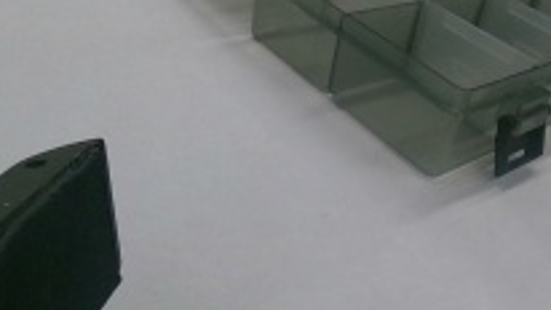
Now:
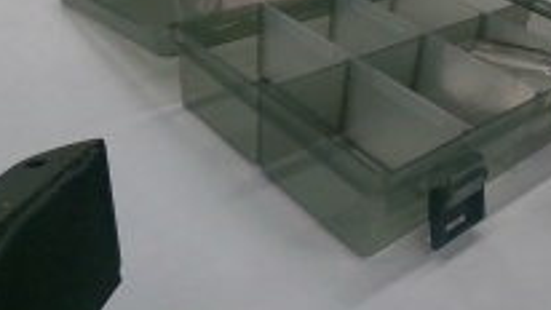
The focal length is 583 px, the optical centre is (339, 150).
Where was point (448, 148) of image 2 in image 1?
[519, 78]
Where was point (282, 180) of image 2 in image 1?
[351, 107]
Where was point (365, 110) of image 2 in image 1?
[431, 50]
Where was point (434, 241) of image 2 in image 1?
[497, 169]
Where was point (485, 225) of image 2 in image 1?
[541, 164]
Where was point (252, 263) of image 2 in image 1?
[327, 171]
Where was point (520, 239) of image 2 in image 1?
out of view
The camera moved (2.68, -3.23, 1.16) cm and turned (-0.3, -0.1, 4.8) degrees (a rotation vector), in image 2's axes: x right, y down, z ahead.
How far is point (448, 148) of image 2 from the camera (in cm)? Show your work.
Match in image 1: (519, 78)
Lens distortion: small
With the camera's turn undone = (519, 78) rotated by (0.3, 0.1, -4.8) degrees = (513, 60)
Shift in y = 60 - 148 = -88 px
Pixels from centre = 60 - 150 = -90 px
Depth = (focal length * move down - pixels from centre * move ahead) / shift = (583 * (-3.23) - (-90) * 1.16) / (-88) = (-1883.09 - (-104.4)) / (-88) = -1778.69 / (-88) = 20.2 cm
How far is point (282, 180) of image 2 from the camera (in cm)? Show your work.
Match in image 1: (351, 107)
Lens distortion: small
With the camera's turn undone = (351, 107) rotated by (0.3, 0.1, -4.8) degrees = (348, 103)
Shift in y = 103 - 180 = -77 px
Pixels from centre = 103 - 150 = -47 px
Depth = (focal length * move down - pixels from centre * move ahead) / shift = (583 * (-3.23) - (-47) * 1.16) / (-77) = (-1883.09 - (-54.52)) / (-77) = -1828.57 / (-77) = 23.7 cm
